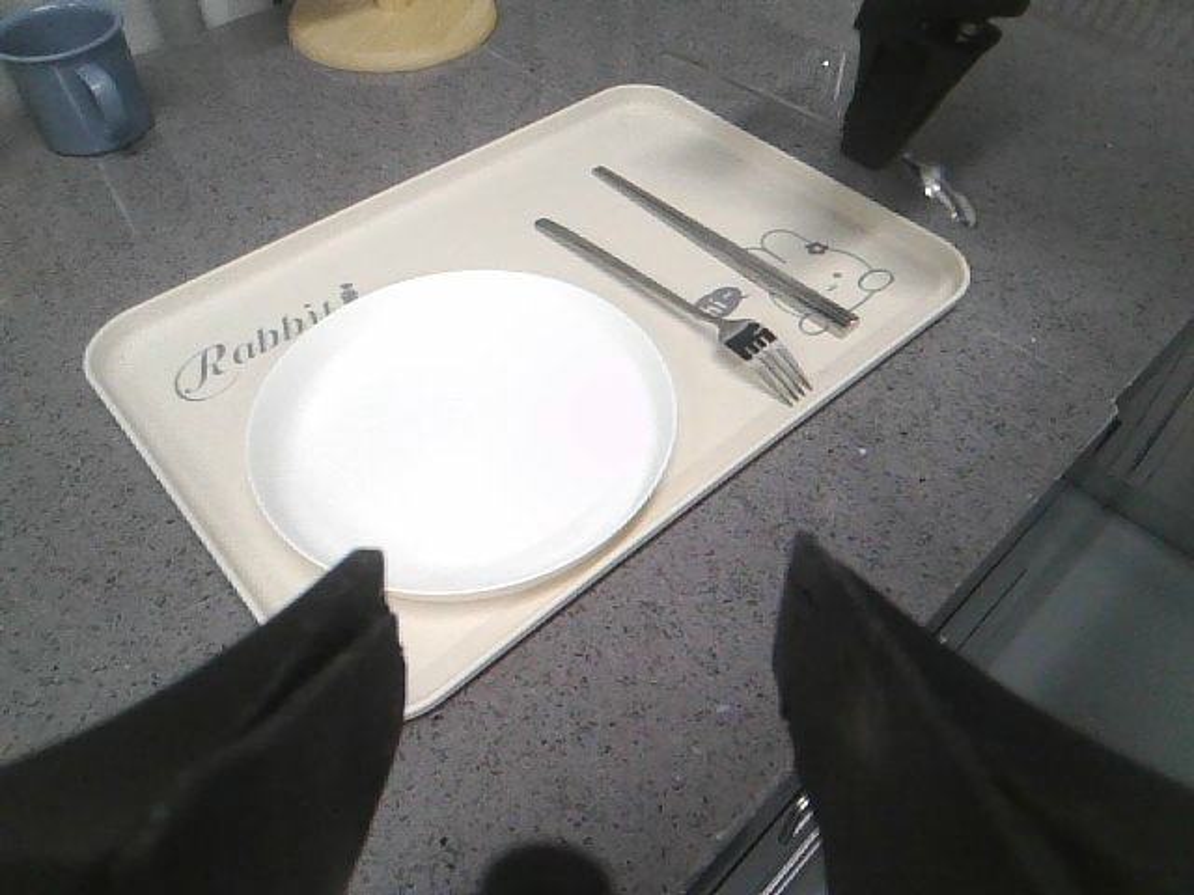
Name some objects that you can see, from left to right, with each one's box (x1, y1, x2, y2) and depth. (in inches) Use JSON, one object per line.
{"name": "blue mug", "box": [0, 2, 153, 155], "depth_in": 20.5}
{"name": "beige tray", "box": [86, 86, 968, 716], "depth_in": 17.3}
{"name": "white plate", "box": [248, 270, 677, 599], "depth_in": 16.1}
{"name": "metal fork", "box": [535, 218, 812, 405], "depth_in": 16.8}

